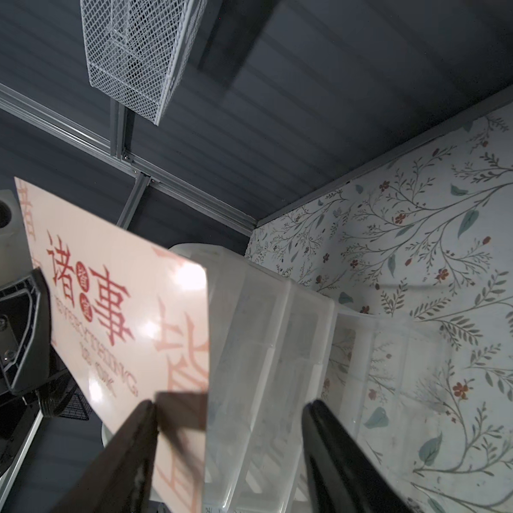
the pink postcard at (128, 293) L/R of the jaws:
left
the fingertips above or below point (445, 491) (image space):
above
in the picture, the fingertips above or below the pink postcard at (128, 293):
below
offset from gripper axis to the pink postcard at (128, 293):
left: 34 mm and up: 36 mm
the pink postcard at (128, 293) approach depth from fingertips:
13 mm
